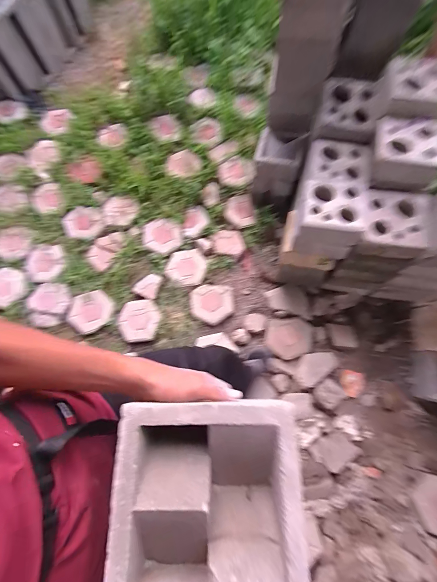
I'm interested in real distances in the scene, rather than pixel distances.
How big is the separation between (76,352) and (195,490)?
0.207 metres

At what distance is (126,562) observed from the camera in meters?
0.269

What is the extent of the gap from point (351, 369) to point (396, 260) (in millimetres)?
534

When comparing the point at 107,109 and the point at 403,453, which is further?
the point at 107,109

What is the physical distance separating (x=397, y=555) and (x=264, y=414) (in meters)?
1.298

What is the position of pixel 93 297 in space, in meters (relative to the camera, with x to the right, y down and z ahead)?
(-0.615, 0.034, 1.351)

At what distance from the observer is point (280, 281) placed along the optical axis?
1347 mm

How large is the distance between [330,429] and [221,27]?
252.3 cm

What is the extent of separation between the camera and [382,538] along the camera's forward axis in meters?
1.080

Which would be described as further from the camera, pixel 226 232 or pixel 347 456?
pixel 226 232

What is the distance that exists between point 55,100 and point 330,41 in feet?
4.948

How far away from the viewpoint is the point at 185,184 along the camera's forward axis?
4.843 ft

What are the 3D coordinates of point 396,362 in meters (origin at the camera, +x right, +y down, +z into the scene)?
(0.812, 0.326, 1.258)

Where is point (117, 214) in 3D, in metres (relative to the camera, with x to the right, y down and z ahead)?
(-0.537, -0.407, 1.468)

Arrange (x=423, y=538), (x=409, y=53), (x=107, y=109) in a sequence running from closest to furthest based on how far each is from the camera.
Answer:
(x=423, y=538) < (x=409, y=53) < (x=107, y=109)

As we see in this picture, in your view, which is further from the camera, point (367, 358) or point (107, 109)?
point (107, 109)

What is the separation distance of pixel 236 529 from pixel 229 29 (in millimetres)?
2608

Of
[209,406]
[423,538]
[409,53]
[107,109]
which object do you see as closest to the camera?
[209,406]

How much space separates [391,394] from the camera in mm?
1211

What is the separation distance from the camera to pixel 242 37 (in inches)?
71.03

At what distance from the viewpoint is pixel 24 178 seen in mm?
1477

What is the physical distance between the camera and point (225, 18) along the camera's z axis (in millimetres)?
1845

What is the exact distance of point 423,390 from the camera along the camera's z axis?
119.4cm
